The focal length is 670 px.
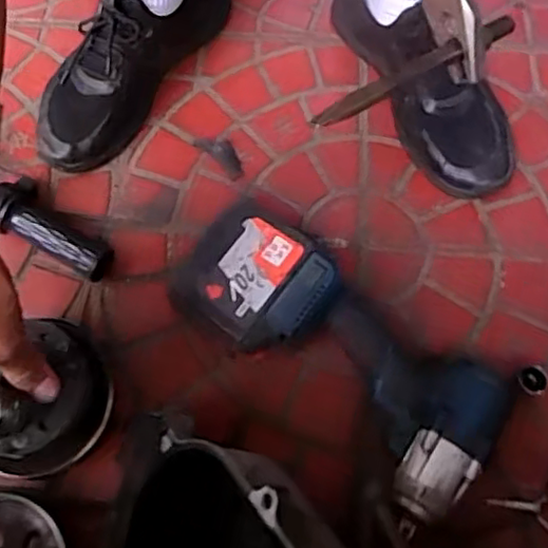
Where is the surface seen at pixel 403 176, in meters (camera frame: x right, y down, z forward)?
(0.130, -0.101, 0.684)

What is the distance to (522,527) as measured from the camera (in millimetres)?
581

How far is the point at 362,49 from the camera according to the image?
2.319ft

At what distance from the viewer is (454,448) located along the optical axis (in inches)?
21.19

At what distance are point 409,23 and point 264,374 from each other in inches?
13.89

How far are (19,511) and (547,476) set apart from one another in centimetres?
42.2

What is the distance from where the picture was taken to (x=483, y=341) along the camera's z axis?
63.5 cm

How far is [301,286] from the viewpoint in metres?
0.56

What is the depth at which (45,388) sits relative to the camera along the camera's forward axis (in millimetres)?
459

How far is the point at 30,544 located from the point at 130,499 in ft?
0.31

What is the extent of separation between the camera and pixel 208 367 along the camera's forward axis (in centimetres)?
62.0

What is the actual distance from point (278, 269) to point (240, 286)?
35mm

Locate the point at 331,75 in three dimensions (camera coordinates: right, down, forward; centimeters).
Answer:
(6.4, -22.4, 73.2)

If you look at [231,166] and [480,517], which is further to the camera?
[231,166]

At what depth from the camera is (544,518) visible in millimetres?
581

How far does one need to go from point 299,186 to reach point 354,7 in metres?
0.22

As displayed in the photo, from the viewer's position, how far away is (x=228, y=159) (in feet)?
2.21

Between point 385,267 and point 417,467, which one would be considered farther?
point 385,267

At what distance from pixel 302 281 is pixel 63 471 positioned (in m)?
0.25

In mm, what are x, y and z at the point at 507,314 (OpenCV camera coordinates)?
(209, 31, 640)
